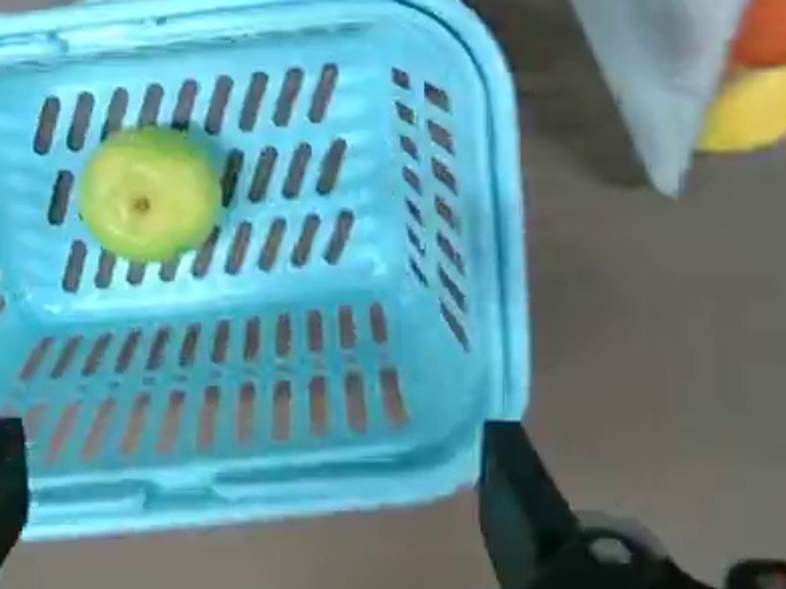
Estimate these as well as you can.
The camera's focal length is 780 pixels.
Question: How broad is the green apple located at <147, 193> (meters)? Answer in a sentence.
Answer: The green apple located at <147, 193> has a width of 0.08m.

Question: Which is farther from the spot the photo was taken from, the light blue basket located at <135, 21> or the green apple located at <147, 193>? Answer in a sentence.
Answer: For the light blue basket located at <135, 21> versus the green apple located at <147, 193>, the deeper object is the green apple.

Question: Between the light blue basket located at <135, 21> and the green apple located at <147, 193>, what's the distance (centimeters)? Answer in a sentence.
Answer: The light blue basket located at <135, 21> and the green apple located at <147, 193> are 15cm apart.

